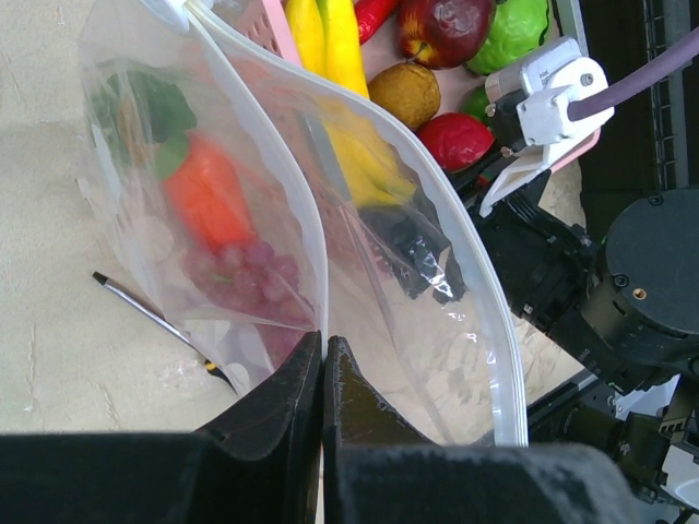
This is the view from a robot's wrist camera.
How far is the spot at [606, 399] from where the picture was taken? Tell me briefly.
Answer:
The distance between the lens and the spot at [606, 399] is 0.652 meters.
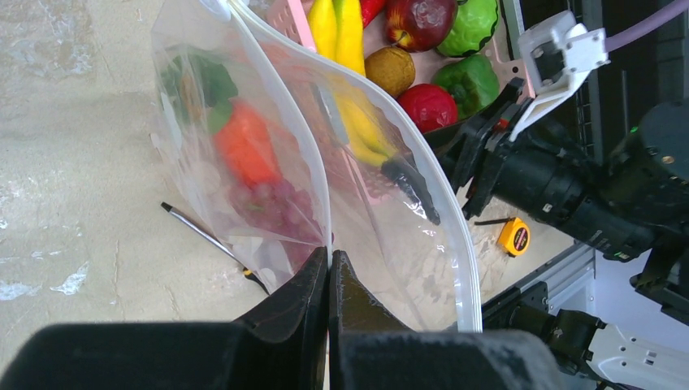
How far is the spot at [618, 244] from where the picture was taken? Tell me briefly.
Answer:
The distance between the lens and the spot at [618, 244] is 0.240 meters.
